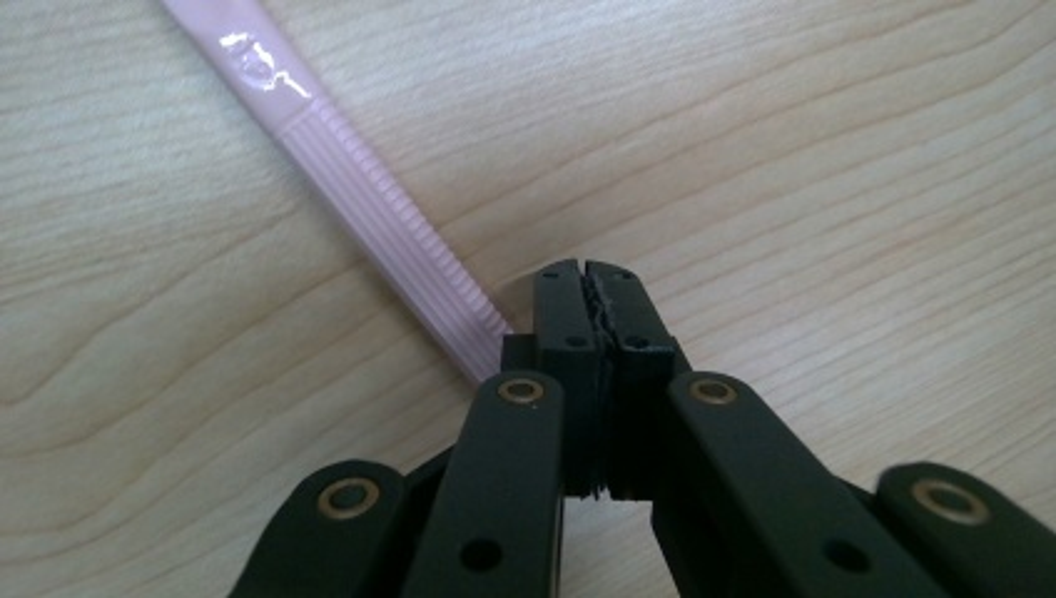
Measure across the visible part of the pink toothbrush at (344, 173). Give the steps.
Real size ~ 1.1 cm
Edge pixels: (322, 192), (372, 151)
Size in the image = sqrt((372 - 322)**2 + (192 - 151)**2) = 65 px
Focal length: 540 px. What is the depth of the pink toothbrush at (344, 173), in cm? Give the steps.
Depth = focal length * real size / size in the image = 540 * 1.1 / 65 = 9.1 cm
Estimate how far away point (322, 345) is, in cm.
10.0
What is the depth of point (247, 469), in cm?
10.1
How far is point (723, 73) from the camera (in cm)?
10.9
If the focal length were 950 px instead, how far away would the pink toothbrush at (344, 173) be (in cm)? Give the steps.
Depth = focal length * real size / size in the image = 950 * 1.1 / 65 = 16.1 cm
